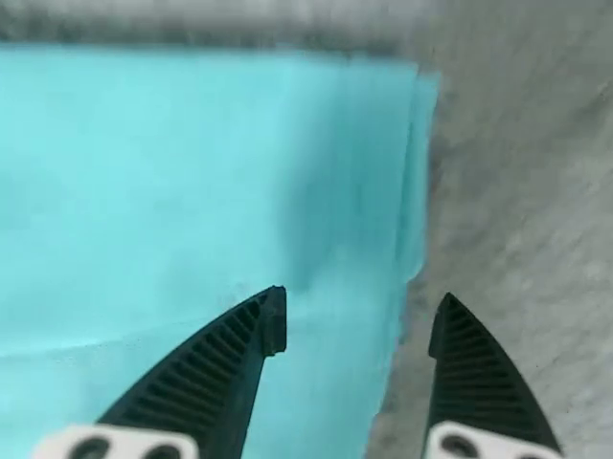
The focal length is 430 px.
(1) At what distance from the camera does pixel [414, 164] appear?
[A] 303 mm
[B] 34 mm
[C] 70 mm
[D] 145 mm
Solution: D
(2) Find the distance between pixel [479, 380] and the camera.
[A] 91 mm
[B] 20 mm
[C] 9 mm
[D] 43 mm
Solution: A
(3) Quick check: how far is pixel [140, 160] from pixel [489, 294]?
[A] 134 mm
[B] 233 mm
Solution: A
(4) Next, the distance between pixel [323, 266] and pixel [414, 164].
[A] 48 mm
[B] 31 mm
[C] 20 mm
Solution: A
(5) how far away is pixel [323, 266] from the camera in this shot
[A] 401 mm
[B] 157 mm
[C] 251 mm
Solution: B
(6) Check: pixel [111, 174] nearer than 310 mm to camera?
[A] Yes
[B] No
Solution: A
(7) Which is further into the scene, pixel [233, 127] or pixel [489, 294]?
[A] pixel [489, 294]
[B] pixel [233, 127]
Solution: A
